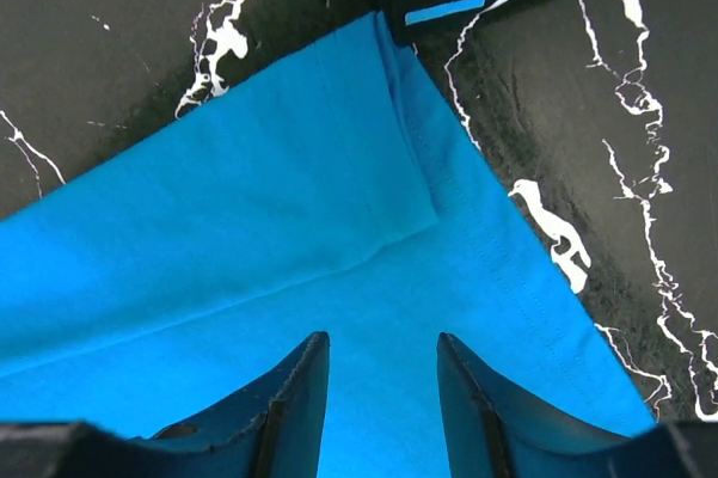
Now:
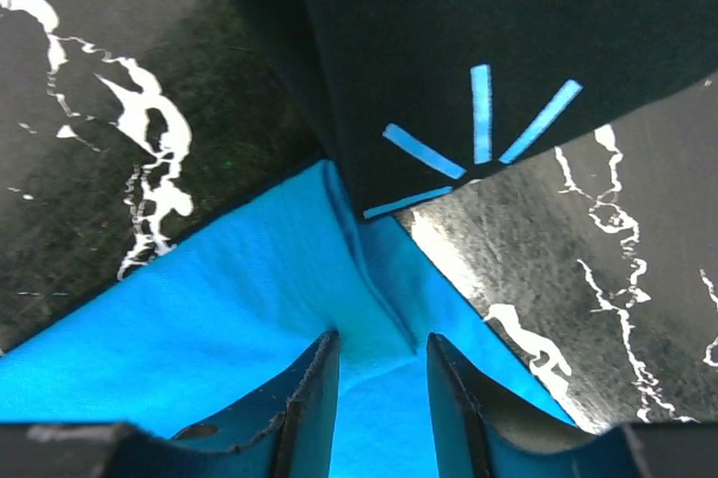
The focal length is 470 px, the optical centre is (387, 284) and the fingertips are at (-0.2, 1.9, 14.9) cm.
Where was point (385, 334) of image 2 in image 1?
[414, 198]
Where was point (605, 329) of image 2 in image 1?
[626, 219]
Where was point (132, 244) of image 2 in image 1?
[191, 82]
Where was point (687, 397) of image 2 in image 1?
[708, 307]
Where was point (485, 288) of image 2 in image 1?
[511, 161]
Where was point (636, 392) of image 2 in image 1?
[656, 295]
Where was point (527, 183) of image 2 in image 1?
[557, 53]
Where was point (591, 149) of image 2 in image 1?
[620, 24]
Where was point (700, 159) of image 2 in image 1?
out of view
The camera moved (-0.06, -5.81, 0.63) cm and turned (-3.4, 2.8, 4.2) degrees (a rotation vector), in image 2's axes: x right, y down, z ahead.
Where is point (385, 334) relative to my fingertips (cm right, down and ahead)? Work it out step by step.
Same point in image 1: (414, 198)
Lens distortion: small
With the camera's turn undone = (414, 198) rotated by (3.4, -2.8, -4.2) degrees = (384, 168)
Shift in y = 168 - 334 = -166 px
Pixels from centre = 168 - 284 = -116 px
Depth = (focal length * move down - pixels from centre * move ahead) / shift = (470 * (-5.81) - (-116) * 0.63) / (-166) = (-2730.7 - (-73.08)) / (-166) = -2657.62 / (-166) = 16.0 cm
Right of the camera = (x - centre x) * depth / focal length = (385 - 387) * 16.0 / 470 = -0.1 cm
Down from the camera = (y - centre y) * depth / focal length = (334 - 284) * 16.0 / 470 = 1.7 cm
Offset = (right, down, depth) - fingertips = (-0.1, 1.7, 16.0) - (-0.2, 1.9, 14.9) = (0.1, -0.2, 1.1) cm
Would closing now pinch that exact spot? maybe
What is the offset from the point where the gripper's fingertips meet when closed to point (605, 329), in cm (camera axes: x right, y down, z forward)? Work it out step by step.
Same point in image 1: (626, 219)
Lens distortion: small
With the camera's turn undone = (626, 219) rotated by (3.4, -2.8, -4.2) degrees = (594, 176)
Shift in y = 176 - 329 = -153 px
Pixels from centre = 176 - 284 = -108 px
Depth = (focal length * move down - pixels from centre * move ahead) / shift = (470 * (-5.81) - (-108) * 0.63) / (-153) = (-2730.7 - (-68.04)) / (-153) = -2662.66 / (-153) = 17.4 cm
Right of the camera = (x - centre x) * depth / focal length = (605 - 387) * 17.4 / 470 = 8.1 cm
Down from the camera = (y - centre y) * depth / focal length = (329 - 284) * 17.4 / 470 = 1.7 cm
Offset = (right, down, depth) - fingertips = (8.1, 1.7, 17.4) - (-0.2, 1.9, 14.9) = (8.3, -0.2, 2.5) cm
Would closing now pinch that exact spot? no
